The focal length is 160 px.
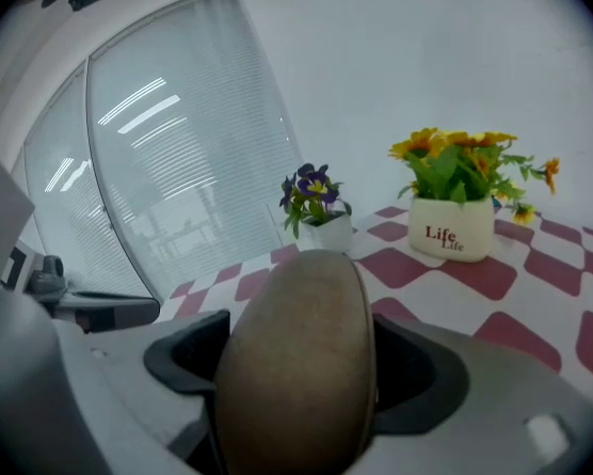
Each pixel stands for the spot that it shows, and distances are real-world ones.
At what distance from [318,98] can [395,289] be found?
32.58 inches

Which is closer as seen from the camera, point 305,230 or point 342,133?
point 305,230

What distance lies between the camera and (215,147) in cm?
65.0

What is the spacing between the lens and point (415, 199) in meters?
0.183

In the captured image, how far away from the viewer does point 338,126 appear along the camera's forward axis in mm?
639

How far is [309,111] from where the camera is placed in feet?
2.105

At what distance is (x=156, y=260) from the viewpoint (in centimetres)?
74.1

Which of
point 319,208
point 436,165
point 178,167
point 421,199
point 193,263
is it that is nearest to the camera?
point 436,165

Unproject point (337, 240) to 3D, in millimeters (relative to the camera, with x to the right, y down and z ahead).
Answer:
(62, 5, 239)

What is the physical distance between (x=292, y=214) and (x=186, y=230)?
0.750 m

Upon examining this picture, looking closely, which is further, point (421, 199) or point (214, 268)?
point (214, 268)

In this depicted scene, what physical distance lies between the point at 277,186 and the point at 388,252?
0.651 meters

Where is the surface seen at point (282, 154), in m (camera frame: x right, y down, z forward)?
(-0.070, -0.400, 0.720)

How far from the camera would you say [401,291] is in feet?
0.494

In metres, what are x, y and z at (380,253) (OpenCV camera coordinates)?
(0.126, 0.024, 0.226)

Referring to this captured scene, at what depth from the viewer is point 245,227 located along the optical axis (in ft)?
2.618

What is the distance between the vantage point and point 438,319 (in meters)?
0.105

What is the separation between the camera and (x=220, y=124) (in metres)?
0.618

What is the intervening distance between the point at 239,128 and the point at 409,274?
32.74 inches

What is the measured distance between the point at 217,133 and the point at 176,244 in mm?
599

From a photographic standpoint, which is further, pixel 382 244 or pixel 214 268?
pixel 214 268

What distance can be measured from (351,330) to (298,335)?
0.024 metres

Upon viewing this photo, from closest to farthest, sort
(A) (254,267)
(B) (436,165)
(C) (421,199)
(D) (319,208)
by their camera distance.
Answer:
(B) (436,165), (C) (421,199), (D) (319,208), (A) (254,267)
